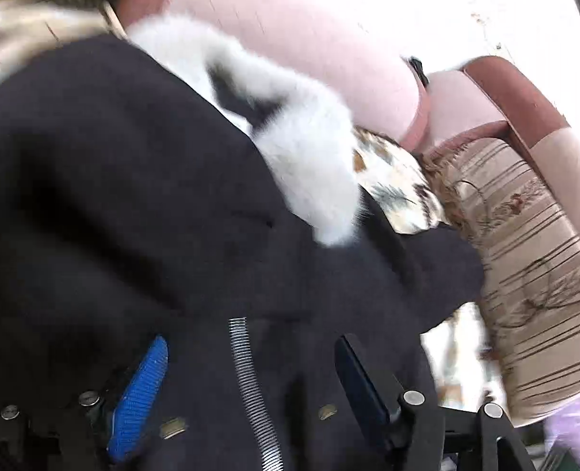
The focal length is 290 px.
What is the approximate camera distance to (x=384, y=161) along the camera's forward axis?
65.2 cm

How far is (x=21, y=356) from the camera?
10.2 centimetres

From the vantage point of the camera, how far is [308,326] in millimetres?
252

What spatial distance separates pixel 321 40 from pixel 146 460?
2.183ft

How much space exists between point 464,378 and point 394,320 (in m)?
0.260

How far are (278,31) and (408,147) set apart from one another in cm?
47.6

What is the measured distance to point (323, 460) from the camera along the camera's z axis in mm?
170

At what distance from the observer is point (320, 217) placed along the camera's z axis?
0.317 meters

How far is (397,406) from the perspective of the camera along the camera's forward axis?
69mm

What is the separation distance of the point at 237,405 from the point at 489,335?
0.663 meters

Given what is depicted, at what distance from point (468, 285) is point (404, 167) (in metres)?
0.341

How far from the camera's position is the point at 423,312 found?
351mm

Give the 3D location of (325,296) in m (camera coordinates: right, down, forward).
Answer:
(0.036, 0.059, 0.285)

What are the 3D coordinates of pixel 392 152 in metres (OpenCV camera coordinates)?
(0.259, -0.211, 0.691)

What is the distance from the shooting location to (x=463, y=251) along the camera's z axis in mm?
434

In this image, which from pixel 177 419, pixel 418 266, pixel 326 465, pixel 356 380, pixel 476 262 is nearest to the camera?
pixel 356 380

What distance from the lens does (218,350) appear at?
0.627 ft

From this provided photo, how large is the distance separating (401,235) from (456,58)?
87.4 centimetres

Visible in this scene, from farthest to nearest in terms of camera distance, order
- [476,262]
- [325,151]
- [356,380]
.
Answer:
1. [476,262]
2. [325,151]
3. [356,380]

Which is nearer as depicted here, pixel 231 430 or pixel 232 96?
pixel 231 430

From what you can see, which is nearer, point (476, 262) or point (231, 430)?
point (231, 430)

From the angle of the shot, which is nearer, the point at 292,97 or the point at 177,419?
the point at 177,419

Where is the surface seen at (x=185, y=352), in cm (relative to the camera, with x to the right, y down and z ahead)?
(-6.7, 7.6, 17.2)
